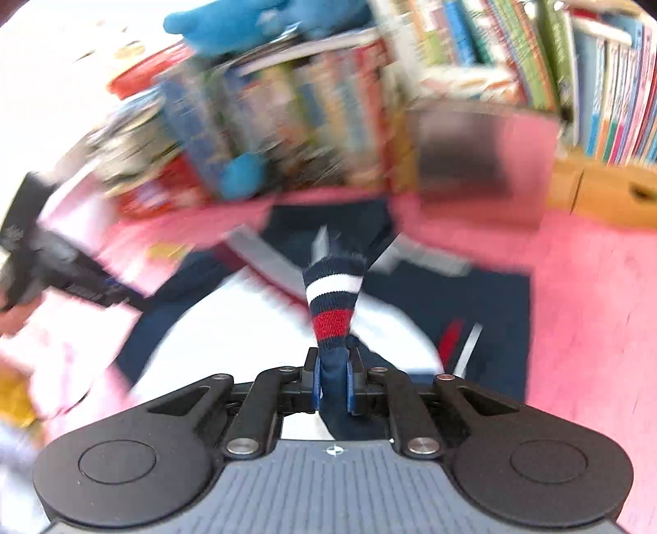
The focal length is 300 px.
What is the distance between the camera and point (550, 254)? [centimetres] 30.8 cm.
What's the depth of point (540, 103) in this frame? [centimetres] 27.0 cm.
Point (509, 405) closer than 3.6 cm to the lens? Nope.
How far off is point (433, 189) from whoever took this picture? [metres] 0.344 m.
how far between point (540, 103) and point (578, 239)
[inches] 7.2 in.
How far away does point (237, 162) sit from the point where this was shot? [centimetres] 46.7 cm.
